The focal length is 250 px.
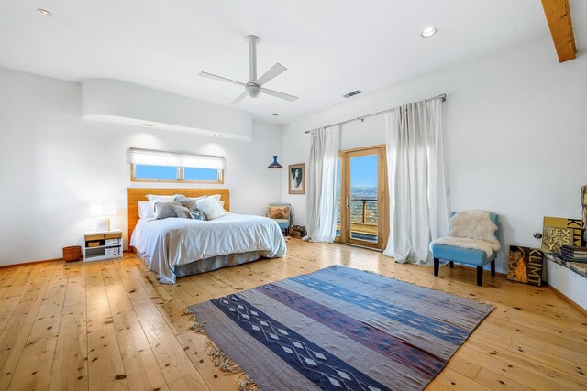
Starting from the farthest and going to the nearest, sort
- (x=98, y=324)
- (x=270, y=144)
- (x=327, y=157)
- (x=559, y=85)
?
(x=270, y=144) → (x=327, y=157) → (x=559, y=85) → (x=98, y=324)

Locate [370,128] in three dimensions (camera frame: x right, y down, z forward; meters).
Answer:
(1.53, -1.34, 4.94)

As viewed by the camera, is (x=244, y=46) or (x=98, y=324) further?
(x=244, y=46)

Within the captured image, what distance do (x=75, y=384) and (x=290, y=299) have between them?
1749 millimetres

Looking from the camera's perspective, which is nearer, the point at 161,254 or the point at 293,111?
the point at 161,254

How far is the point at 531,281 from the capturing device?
119 inches

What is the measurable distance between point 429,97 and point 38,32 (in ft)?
17.6

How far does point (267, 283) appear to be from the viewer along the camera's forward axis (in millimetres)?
3178

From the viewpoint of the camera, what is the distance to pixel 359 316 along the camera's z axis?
2.34 m

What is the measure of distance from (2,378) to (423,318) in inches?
123

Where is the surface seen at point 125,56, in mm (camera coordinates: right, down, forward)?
(-2352, -1948, 3449)

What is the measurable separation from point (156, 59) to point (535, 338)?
5.23m

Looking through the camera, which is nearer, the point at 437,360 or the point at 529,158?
the point at 437,360

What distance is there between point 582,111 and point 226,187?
5993mm

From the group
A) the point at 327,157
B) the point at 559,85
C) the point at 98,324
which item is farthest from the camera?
the point at 327,157

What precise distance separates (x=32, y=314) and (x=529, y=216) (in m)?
5.65

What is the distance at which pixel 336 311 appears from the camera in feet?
7.98

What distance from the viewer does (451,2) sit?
2.47m

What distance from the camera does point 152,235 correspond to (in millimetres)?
3568

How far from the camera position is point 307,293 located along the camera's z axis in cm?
285

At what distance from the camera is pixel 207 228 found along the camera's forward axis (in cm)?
360

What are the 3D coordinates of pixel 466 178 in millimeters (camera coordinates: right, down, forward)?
(2587, -261, 3693)

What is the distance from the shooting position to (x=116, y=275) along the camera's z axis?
3500 millimetres
